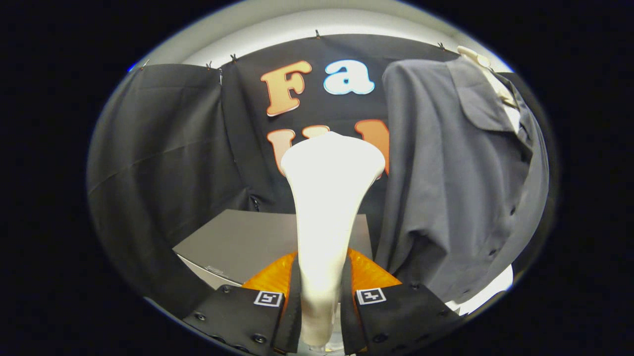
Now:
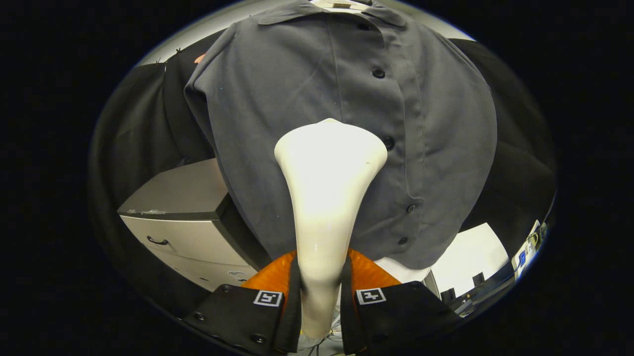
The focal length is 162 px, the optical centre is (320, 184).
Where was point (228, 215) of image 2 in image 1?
hidden
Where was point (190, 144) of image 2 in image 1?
[257, 173]
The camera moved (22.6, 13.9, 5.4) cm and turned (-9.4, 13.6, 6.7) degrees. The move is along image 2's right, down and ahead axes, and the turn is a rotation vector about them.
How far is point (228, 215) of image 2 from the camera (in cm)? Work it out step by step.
Same point in image 1: hidden, so can't triangulate
Depth by eye ~ 21.4 cm
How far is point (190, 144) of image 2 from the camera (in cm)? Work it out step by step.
Same point in image 1: (257, 173)
Lens distortion: too large to triangulate
Depth by eye ~ 80.6 cm
